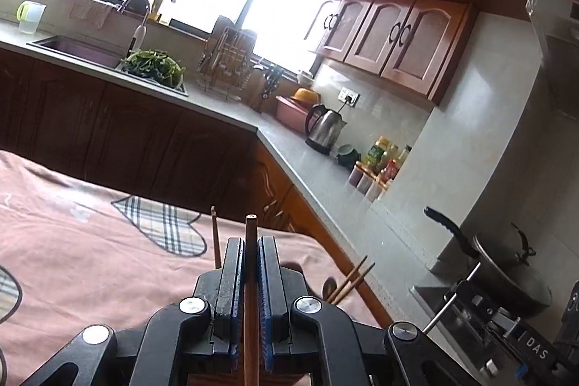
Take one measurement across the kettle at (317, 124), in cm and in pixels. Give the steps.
Actual size ≈ 19.5 cm
Edge pixels: (306, 118), (337, 136)
Size in the image = √((337 − 306)² + (136 − 118)²) = 36 px
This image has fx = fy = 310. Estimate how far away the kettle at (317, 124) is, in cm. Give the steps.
Depth = focal length × actual size / size in the image = 310 × 19.5 / 36 = 167.9 cm
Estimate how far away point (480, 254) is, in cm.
59.3
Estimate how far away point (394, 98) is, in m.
1.472
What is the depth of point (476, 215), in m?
0.762
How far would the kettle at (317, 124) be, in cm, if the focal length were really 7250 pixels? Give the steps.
Depth = focal length × actual size / size in the image = 7250 × 19.5 / 36 = 3927.1 cm
